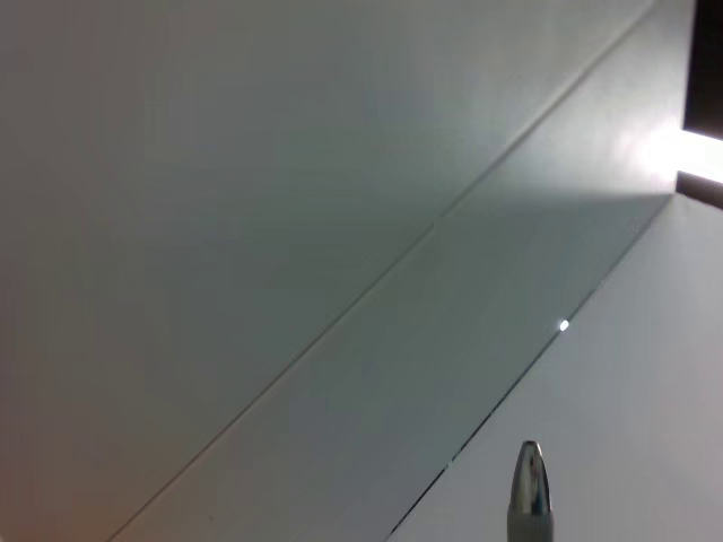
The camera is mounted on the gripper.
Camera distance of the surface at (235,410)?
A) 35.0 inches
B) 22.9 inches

B

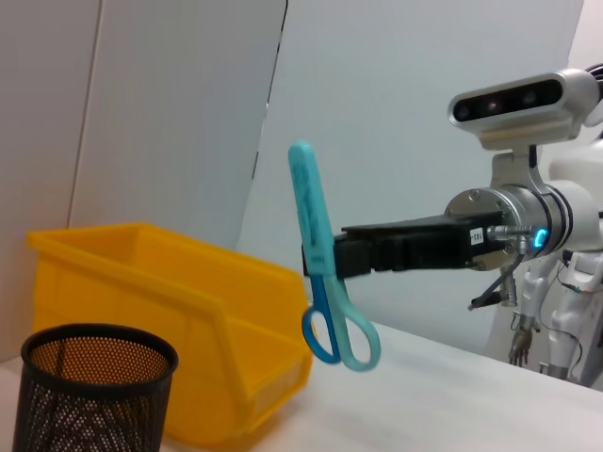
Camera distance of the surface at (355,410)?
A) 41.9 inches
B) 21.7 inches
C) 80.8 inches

B

